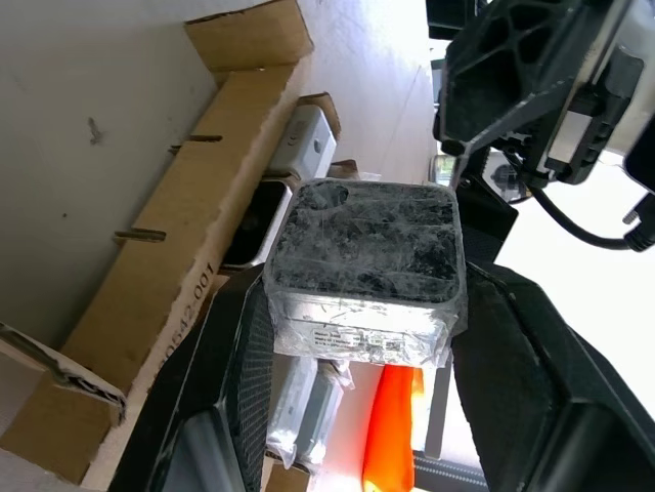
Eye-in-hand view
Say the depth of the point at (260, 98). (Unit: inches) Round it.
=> 7 in
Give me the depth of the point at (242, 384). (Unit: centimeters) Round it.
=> 6 cm
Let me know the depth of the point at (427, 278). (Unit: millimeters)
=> 83 mm
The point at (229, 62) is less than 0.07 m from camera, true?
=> no
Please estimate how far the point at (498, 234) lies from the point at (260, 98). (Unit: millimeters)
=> 114 mm
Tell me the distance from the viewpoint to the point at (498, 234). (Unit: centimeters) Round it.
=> 17 cm
